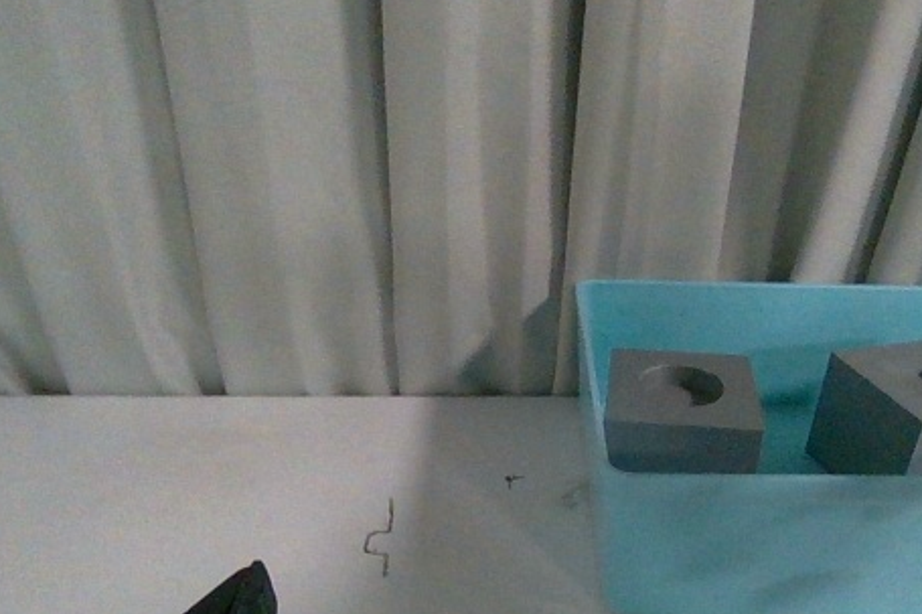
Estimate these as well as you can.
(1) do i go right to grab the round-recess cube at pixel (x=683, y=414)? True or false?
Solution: True.
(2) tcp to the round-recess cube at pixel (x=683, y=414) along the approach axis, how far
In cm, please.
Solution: About 30.7 centimeters, forward only.
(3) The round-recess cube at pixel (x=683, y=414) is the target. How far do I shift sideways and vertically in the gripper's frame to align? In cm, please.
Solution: Move 8.6 centimeters right and 15.9 centimeters down.
